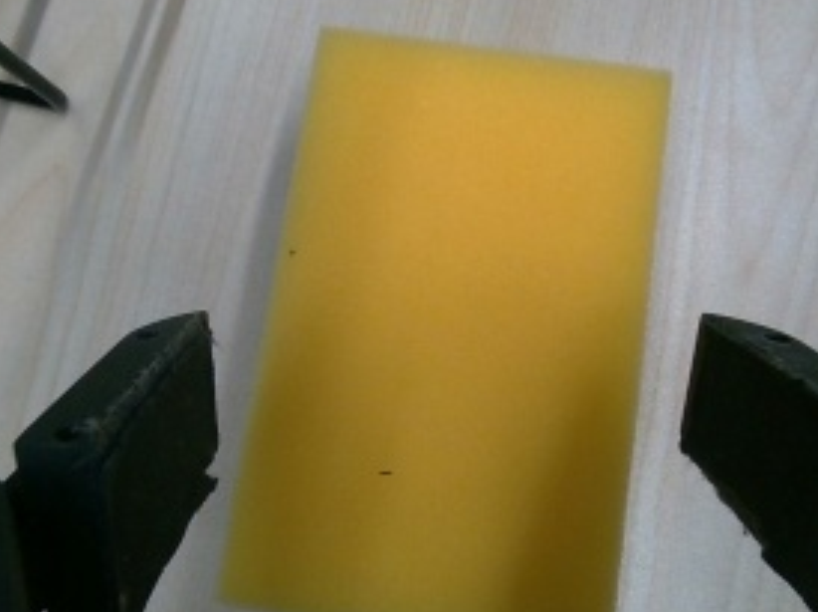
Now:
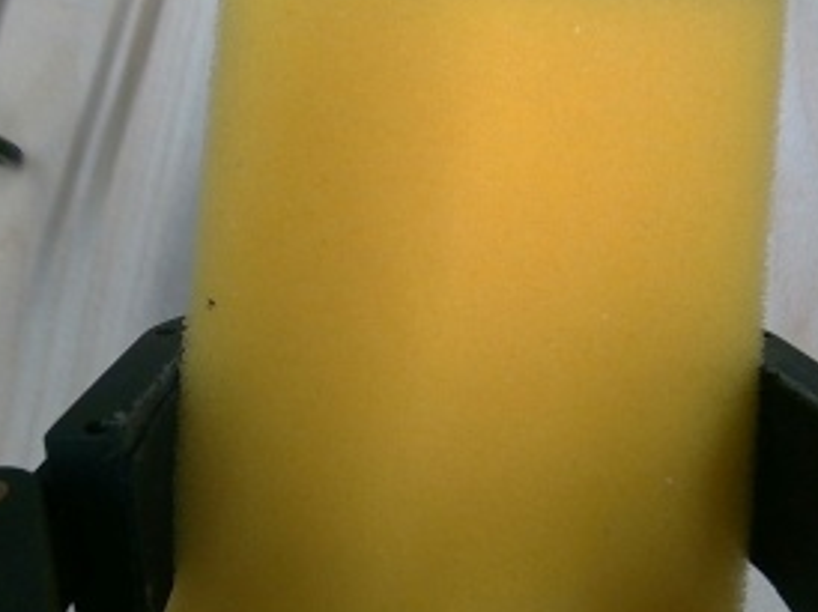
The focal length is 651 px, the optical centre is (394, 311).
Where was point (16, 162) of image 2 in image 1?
[62, 108]
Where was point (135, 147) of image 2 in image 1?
[165, 98]
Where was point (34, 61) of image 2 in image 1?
[80, 23]
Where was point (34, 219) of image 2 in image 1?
[75, 157]
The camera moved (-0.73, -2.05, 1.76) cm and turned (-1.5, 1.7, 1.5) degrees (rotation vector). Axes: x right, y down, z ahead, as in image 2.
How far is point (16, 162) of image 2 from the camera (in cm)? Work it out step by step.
Match in image 1: (62, 108)
Lens distortion: small
Without the rotation = (62, 108) rotated by (1.5, -1.7, -1.5) degrees = (29, 95)
Shift in y = 95 - 162 = -67 px
Pixels from centre = 95 - 311 = -216 px
Depth = (focal length * move down - pixels from centre * move ahead) / shift = (651 * (-2.05) - (-216) * 1.76) / (-67) = (-1334.55 - (-380.16)) / (-67) = -954.39 / (-67) = 14.2 cm
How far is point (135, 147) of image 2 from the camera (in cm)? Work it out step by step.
Match in image 1: (165, 98)
Lens distortion: small
Without the rotation = (165, 98) rotated by (1.5, -1.7, -1.5) degrees = (135, 83)
Shift in y = 83 - 147 = -64 px
Pixels from centre = 83 - 311 = -228 px
Depth = (focal length * move down - pixels from centre * move ahead) / shift = (651 * (-2.05) - (-228) * 1.76) / (-64) = (-1334.55 - (-401.28)) / (-64) = -933.27 / (-64) = 14.6 cm
